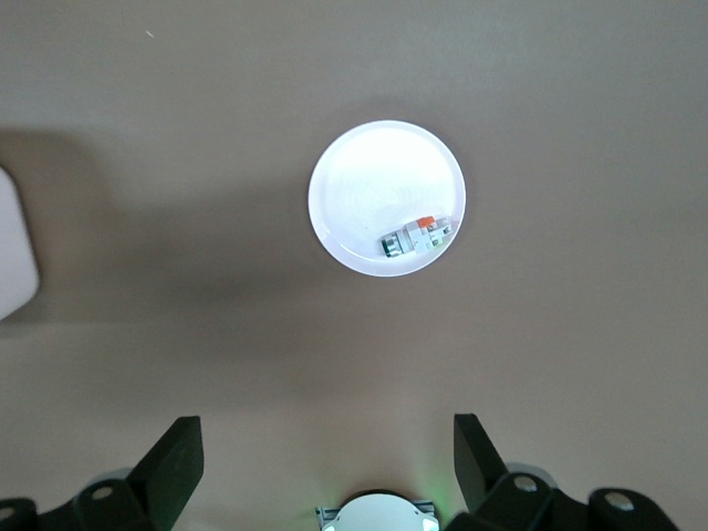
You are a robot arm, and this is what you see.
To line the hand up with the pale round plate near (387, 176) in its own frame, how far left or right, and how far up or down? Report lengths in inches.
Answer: Right 2.0 inches, up 5.0 inches
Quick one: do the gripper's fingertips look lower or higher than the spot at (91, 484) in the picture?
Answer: Higher
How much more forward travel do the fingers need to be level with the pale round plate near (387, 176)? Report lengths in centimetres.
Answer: 35.4 centimetres
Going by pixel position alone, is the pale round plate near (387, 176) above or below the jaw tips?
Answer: Above
